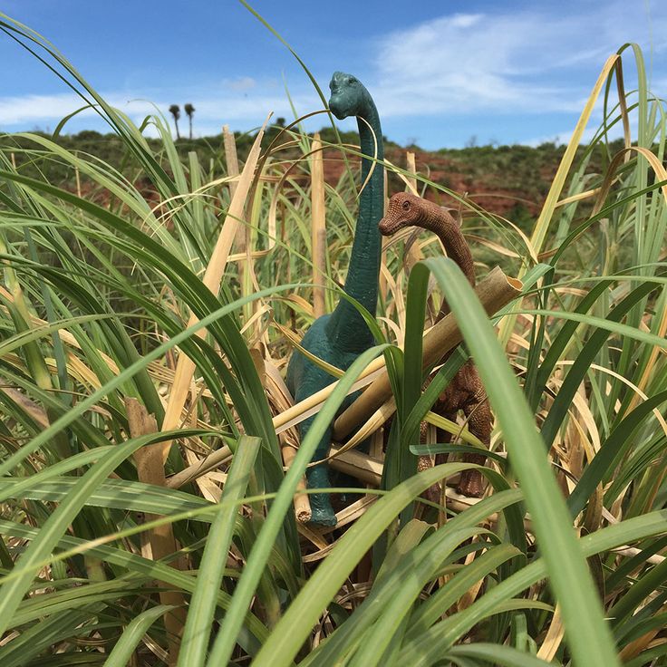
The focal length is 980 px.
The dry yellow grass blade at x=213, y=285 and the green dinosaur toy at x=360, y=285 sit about 10 cm from each other.
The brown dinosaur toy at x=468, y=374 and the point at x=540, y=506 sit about 27 cm from each other.
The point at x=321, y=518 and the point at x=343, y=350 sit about 12 cm from each other.
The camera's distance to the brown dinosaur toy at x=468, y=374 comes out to 64 cm.
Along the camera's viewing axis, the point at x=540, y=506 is 38 cm out.
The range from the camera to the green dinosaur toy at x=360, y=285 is 66 cm.
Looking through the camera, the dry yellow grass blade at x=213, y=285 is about 64 cm away.
